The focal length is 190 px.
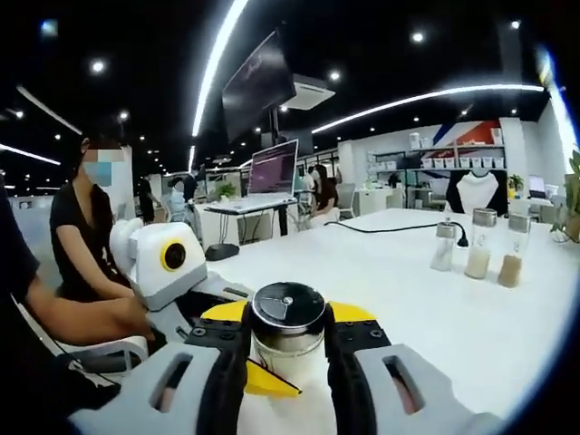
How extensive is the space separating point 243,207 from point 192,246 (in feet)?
1.624

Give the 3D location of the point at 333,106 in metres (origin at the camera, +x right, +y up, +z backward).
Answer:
(1.087, 2.643, -3.922)

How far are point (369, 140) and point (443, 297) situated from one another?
231.14 inches

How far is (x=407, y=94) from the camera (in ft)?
9.621

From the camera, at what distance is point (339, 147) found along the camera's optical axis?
217.20 inches

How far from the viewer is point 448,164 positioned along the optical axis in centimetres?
331.4

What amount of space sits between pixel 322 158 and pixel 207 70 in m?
4.532

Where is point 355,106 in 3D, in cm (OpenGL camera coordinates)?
(162.3, 267.2, -384.8)

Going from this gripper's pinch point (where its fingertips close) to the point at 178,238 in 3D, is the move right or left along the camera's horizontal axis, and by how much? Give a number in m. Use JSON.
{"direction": "left", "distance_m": 0.100}

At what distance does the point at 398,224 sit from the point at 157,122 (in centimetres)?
495.8

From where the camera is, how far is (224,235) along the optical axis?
6.596 feet

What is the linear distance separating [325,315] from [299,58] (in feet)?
10.589

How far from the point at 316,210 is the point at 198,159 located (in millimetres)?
5095

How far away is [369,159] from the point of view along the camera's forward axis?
514.1 cm

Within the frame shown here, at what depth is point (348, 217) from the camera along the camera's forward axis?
246.7 cm

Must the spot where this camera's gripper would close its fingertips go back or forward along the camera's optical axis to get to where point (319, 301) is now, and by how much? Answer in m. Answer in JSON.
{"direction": "back", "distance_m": 0.022}

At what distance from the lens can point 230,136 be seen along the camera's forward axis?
97.6 centimetres

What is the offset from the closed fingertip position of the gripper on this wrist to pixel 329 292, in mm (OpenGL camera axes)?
(55, -65, -159)

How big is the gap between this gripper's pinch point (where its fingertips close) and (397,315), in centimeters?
16.4

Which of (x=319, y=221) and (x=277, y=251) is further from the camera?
(x=319, y=221)

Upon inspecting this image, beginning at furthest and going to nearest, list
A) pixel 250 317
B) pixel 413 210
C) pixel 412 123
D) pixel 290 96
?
pixel 412 123, pixel 413 210, pixel 290 96, pixel 250 317

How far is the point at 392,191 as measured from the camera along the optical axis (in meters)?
3.568

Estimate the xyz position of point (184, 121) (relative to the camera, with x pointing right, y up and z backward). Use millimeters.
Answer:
(-2496, 2298, -3696)

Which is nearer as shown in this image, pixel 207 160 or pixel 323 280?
pixel 323 280

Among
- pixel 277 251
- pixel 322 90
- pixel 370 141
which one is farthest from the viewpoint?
pixel 370 141

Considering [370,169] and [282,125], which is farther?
[370,169]

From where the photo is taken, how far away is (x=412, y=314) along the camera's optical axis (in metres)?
0.189
